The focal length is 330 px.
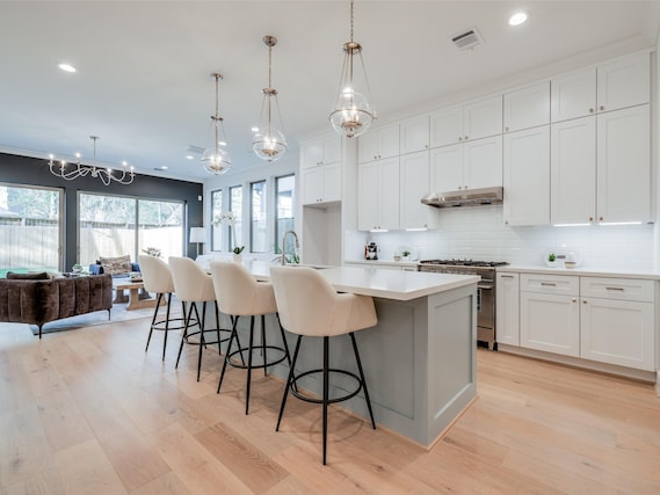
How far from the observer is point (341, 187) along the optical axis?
4782mm

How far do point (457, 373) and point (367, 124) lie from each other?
1.95m

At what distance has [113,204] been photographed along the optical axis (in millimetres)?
7698

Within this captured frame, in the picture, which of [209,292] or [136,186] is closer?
[209,292]

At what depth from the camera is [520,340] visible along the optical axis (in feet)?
10.3

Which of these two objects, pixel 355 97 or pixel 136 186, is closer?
pixel 355 97

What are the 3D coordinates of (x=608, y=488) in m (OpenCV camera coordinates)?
(1.28, 1.11, 1.44)

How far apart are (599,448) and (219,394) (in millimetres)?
2404

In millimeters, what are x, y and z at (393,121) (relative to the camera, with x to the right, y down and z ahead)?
(879, -1722, 4397)

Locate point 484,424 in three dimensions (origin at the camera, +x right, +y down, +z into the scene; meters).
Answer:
(0.96, 1.10, 1.98)

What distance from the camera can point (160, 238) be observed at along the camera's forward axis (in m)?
8.45

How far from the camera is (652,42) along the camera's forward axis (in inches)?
102

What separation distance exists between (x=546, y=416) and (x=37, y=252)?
867 cm

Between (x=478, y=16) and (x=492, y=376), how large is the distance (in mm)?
2913

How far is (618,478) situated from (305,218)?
185 inches

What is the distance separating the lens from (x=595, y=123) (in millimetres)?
2897

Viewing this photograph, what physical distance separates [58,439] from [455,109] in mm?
4490

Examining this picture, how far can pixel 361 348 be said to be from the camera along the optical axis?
2.06m

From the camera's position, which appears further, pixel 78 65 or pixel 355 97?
pixel 78 65

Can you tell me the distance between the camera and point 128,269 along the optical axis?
7.13 metres

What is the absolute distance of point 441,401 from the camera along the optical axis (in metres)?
1.91

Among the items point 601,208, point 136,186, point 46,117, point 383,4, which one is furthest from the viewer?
point 136,186

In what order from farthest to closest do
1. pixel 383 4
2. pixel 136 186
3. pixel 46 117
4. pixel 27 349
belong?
pixel 136 186 → pixel 46 117 → pixel 27 349 → pixel 383 4
